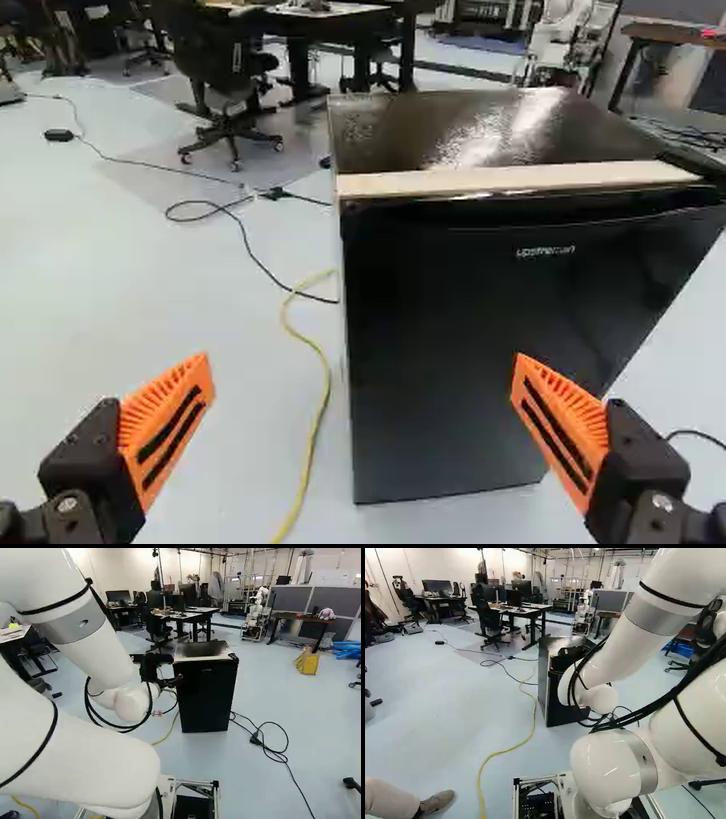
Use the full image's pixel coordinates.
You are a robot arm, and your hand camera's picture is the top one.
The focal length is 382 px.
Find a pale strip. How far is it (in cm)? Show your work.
Pixel: (522, 177)
Endpoints: (336, 188), (681, 169)
Apparent size = √((681 - 336)² + (188 - 169)²) = 346 px
Physical size ≈ 42.1 cm
Distance = focal length × physical size / apparent size = 382 × 42.1 / 346 = 46.5 cm
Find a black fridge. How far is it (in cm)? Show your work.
Pixel: (507, 346)
Endpoints: (345, 300), (688, 280)
Apparent size = √((688 - 345)² + (300 - 280)²) = 344 px
Physical size ≈ 45.8 cm
Distance = focal length × physical size / apparent size = 382 × 45.8 / 344 = 50.9 cm
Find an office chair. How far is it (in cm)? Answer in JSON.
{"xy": [221, 61], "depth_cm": 182.8}
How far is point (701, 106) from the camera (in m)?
2.749
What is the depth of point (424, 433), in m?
0.701
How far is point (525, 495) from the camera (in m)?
0.908
